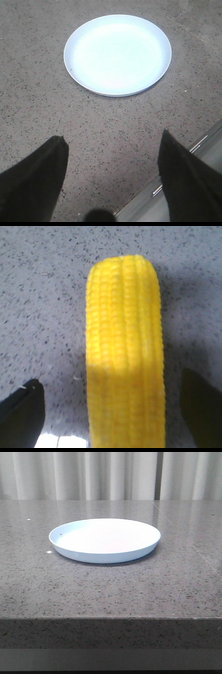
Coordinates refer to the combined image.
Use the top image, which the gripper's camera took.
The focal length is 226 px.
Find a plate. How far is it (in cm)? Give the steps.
Location: (117, 54)
Edge pixels: (63, 55), (171, 55)
Span in the image = 171 - 63 = 108 px
True span ~ 18.3 cm
Distance from the camera = focal length * true span / span in the image = 226 * 18.3 / 108 = 38.3 cm
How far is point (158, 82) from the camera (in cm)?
37.4
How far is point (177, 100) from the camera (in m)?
0.354
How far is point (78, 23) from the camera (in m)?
0.461
